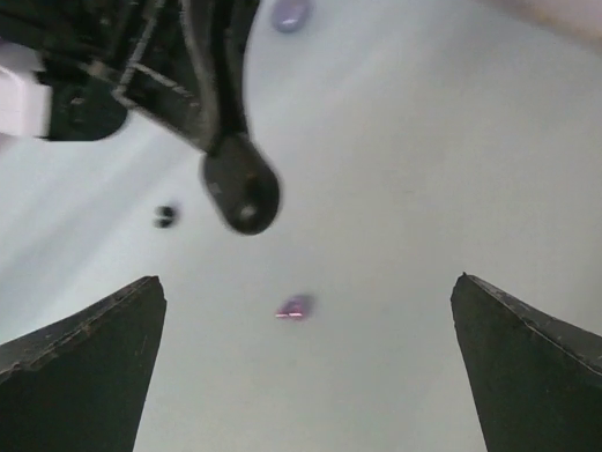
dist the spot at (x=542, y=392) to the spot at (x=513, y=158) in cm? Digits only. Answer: 46
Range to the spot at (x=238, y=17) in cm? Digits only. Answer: 31
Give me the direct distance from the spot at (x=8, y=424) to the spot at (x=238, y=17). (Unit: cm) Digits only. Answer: 29
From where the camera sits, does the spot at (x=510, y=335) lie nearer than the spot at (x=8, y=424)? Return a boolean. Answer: false
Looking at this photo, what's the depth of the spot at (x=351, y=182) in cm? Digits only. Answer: 55
